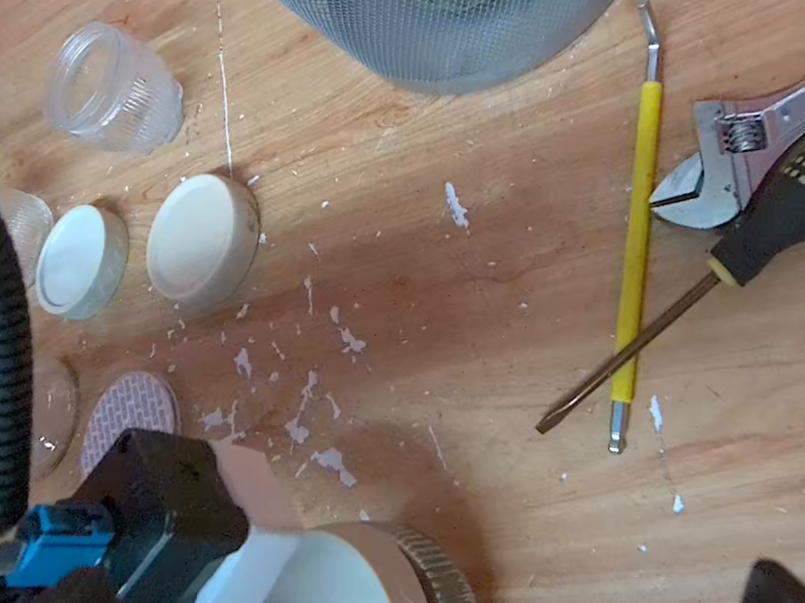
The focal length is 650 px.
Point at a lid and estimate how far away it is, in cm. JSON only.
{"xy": [203, 238], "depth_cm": 42.4}
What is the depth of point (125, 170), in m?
0.524
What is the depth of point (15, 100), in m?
0.651
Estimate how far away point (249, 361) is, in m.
0.397
